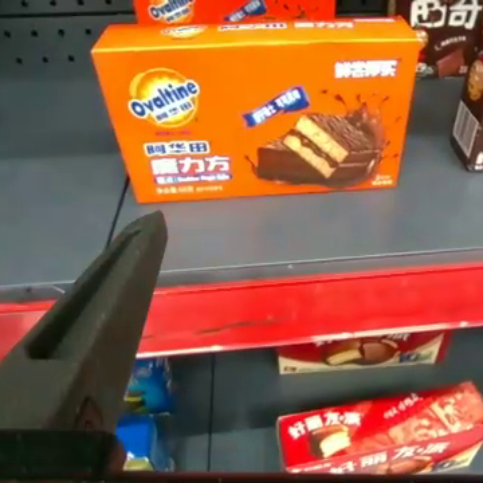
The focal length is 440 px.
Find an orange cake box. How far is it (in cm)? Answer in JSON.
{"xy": [259, 108], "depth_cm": 24.1}
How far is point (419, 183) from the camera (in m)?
0.305
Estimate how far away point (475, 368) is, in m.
0.658
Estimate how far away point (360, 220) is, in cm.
27.1
